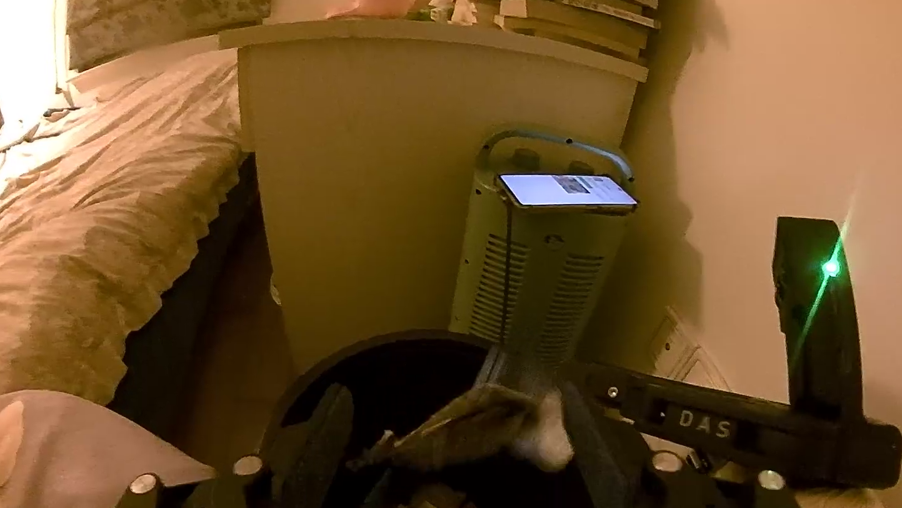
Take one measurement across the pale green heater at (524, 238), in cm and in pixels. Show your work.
Actual size ≈ 19.4 cm
Edges: (467, 218), (610, 268)
Apparent size = sqrt((610 - 467)^2 + (268 - 218)^2) = 151 px
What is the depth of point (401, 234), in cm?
59.5
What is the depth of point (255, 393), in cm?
78.0
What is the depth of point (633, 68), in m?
0.459
